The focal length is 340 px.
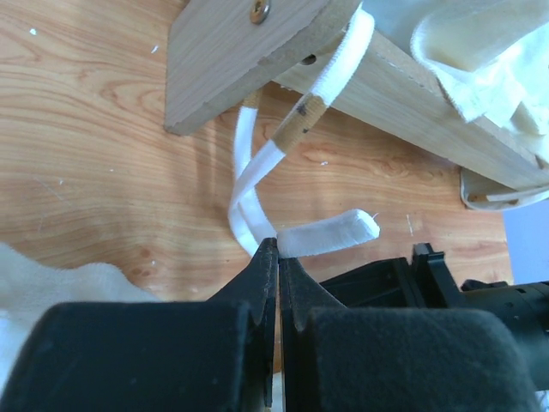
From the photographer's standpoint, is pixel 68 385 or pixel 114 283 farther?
pixel 114 283

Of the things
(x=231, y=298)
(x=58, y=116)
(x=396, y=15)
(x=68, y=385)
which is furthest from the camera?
(x=396, y=15)

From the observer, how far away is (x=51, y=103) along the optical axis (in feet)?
0.56

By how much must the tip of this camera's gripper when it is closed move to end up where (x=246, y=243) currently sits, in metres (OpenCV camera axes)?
(-0.022, 0.005, 0.079)

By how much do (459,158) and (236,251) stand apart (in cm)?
22.4

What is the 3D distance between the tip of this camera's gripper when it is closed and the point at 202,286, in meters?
0.08

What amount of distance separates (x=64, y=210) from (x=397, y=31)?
0.21 meters

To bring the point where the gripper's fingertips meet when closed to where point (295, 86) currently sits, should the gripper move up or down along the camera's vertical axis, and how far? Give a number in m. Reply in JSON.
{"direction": "up", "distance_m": 0.085}

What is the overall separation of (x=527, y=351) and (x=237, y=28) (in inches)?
8.35

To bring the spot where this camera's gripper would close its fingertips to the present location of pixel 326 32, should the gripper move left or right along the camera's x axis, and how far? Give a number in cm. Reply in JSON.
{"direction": "right", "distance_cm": 1.8}

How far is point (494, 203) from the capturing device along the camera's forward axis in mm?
488

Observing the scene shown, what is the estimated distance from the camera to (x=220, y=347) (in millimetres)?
33

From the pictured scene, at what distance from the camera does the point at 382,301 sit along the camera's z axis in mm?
205

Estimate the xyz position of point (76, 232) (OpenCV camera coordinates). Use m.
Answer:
(-0.103, 0.012, 0.169)

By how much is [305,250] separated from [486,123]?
8.27 inches

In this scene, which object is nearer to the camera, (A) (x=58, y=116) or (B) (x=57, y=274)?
(B) (x=57, y=274)

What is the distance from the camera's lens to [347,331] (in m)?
0.03

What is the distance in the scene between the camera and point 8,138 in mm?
156

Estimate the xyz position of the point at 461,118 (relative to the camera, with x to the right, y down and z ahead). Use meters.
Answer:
(0.122, -0.061, 0.224)

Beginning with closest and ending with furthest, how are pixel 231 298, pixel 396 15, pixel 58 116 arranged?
pixel 231 298 < pixel 58 116 < pixel 396 15

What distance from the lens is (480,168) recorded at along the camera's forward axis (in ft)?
1.13

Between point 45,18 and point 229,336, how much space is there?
0.704 ft

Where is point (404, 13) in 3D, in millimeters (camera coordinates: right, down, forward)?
(71, -112, 190)

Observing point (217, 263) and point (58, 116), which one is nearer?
point (58, 116)

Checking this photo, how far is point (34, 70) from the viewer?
16.7 centimetres

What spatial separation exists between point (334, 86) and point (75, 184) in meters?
0.14

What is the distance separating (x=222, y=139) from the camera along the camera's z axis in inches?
9.34
